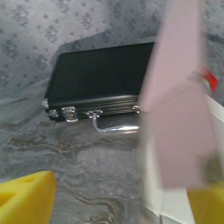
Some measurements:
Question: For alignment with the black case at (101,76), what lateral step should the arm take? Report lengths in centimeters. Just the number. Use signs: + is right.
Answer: -3.9

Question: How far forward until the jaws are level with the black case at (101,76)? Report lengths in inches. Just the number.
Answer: 12.8

